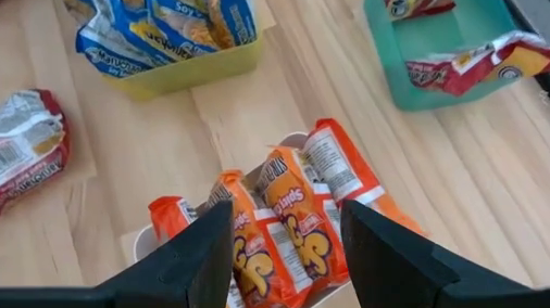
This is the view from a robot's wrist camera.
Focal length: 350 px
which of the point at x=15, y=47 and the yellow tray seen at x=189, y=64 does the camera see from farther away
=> The point at x=15, y=47
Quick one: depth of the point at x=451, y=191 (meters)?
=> 0.396 m
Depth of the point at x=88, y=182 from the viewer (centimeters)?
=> 40.3 cm
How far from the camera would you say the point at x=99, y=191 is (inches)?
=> 15.8 in
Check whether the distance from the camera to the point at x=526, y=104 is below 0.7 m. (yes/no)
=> Yes
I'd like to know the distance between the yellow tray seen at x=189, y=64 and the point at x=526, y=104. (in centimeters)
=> 39.3 cm
